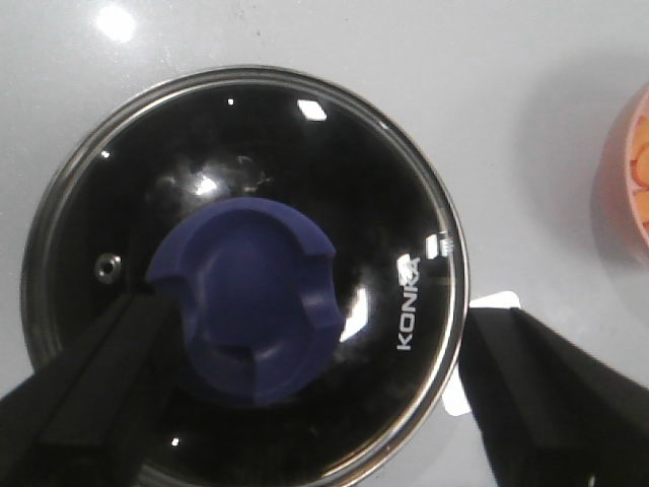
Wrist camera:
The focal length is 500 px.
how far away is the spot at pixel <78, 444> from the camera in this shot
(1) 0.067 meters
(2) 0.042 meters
1
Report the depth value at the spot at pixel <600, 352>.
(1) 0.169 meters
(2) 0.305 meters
2
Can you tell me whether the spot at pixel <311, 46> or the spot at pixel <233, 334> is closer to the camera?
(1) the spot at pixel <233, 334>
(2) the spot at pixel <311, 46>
1
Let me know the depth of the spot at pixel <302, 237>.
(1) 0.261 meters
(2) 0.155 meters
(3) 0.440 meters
2
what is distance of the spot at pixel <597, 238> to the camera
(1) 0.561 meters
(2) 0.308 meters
2
